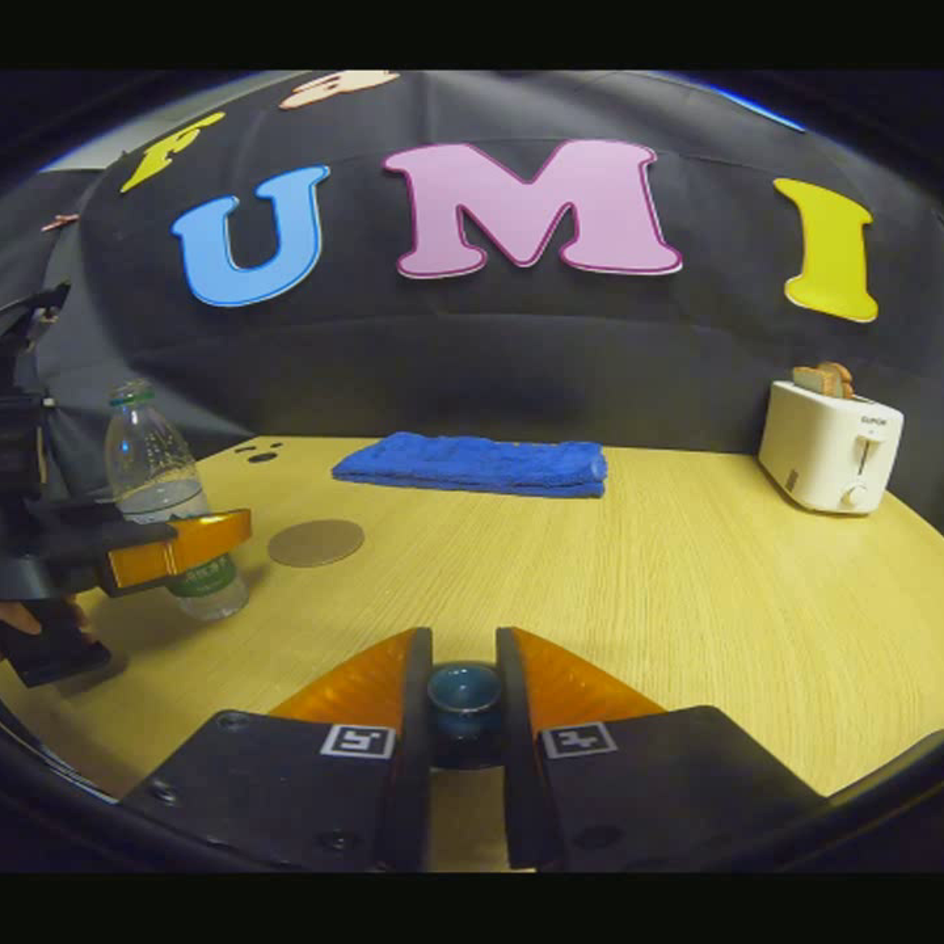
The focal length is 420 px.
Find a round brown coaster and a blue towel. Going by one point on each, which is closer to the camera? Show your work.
Round brown coaster: at (316, 542), depth ~ 42.5 cm
Blue towel: at (462, 463), depth ~ 56.8 cm
Compare the depths: 42.5 < 56.8
Answer: round brown coaster
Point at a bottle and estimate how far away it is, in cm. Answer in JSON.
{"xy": [147, 454], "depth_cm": 22.0}
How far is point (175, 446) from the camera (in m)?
0.238
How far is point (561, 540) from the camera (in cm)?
41.0
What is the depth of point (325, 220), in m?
0.508
